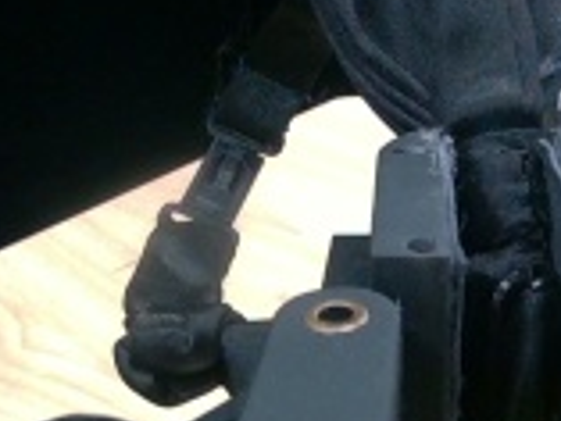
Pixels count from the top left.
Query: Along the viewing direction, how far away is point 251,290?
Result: The range from the camera to point 251,290 is 44.3 centimetres.
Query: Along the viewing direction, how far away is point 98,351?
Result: The range from the camera to point 98,351 is 41.1 centimetres.
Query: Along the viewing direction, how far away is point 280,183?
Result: The range from the camera to point 280,183 is 54.4 centimetres.
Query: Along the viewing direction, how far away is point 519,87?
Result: The range from the camera to point 519,87 is 10.7 centimetres.
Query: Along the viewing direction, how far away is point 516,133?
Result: The range from the camera to point 516,133 is 10.5 centimetres.
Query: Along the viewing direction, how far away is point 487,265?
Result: The range from the camera to point 487,265 is 8.9 centimetres.
